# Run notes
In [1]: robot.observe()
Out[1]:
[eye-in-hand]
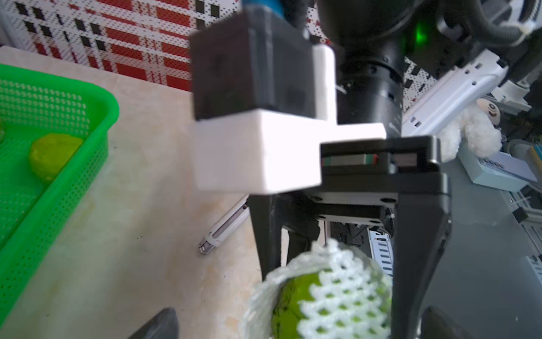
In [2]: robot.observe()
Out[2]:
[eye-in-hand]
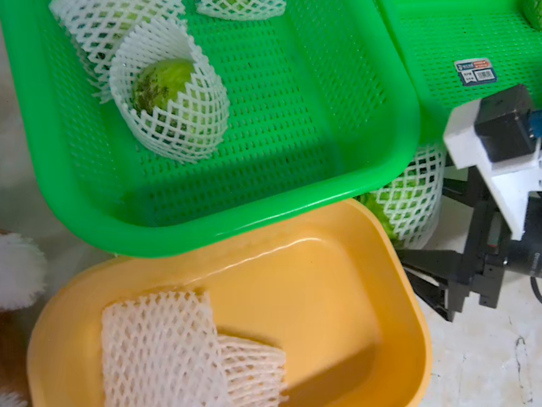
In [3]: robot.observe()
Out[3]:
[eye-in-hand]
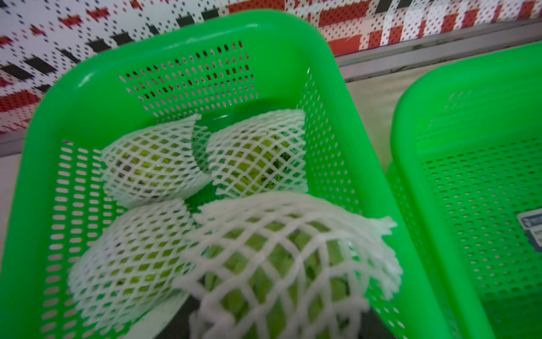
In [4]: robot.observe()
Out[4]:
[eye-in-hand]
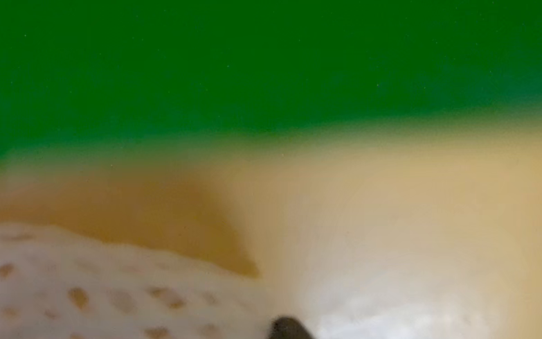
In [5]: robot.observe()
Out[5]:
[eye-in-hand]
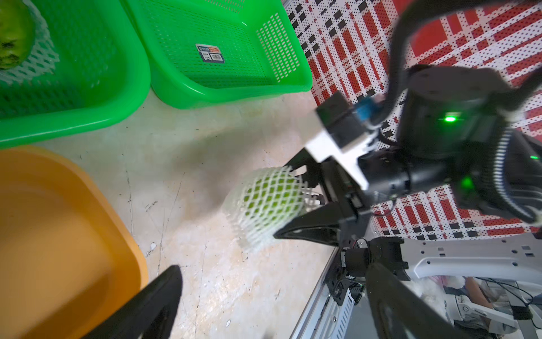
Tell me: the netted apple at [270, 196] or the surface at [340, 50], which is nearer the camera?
netted apple at [270, 196]
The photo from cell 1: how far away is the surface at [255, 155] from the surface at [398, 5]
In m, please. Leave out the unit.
0.118
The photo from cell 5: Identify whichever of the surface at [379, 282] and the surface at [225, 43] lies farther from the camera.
surface at [225, 43]
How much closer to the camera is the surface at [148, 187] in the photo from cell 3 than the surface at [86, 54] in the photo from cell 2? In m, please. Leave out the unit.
0.125
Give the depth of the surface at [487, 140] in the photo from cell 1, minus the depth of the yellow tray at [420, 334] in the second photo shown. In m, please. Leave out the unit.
0.309
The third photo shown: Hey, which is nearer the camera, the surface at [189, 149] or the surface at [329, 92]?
surface at [329, 92]
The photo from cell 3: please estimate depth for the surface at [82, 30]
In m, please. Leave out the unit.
0.211
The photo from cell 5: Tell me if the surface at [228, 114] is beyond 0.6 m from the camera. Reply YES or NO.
NO
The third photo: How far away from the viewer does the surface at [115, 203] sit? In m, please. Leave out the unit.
0.199
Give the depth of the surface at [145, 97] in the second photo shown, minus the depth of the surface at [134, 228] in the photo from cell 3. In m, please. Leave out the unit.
0.123
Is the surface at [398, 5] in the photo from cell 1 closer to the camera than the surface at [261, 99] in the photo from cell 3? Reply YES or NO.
YES
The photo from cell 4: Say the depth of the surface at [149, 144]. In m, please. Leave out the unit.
0.102
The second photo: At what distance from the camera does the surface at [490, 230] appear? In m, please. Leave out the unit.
0.243
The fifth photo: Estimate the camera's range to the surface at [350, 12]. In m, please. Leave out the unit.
0.589
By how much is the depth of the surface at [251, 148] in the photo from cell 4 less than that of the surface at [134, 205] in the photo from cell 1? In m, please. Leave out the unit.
0.312
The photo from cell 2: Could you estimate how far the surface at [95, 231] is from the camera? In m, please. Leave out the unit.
0.217
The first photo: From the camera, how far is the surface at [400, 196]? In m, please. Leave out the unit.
0.108
